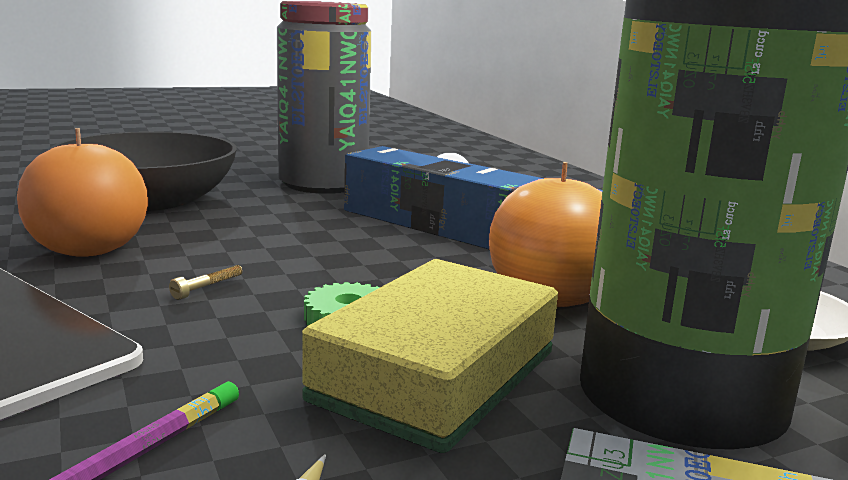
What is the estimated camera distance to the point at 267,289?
1.394ft

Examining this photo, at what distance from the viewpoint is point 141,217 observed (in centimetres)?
46.1

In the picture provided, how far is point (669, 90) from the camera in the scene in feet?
0.876

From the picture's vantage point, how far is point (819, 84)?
0.828 feet

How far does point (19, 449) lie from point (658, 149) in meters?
0.251

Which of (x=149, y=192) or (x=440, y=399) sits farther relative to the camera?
(x=149, y=192)

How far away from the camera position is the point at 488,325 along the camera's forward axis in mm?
314

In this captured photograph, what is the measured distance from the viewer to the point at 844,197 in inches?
22.38

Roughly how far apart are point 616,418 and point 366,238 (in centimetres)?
24.9

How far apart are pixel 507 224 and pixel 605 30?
1.545ft

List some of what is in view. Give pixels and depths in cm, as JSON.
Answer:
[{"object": "jar", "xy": [321, 91], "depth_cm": 59.0}]

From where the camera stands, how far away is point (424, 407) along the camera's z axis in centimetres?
28.0

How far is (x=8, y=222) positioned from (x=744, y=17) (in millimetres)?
469

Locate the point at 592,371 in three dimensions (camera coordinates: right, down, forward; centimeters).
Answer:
(7.1, 5.5, 32.2)

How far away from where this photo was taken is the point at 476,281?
14.17 inches

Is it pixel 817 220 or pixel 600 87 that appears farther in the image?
pixel 600 87

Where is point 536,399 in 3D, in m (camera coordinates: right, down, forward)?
(0.047, 0.067, 0.324)

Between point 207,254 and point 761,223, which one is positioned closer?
point 761,223
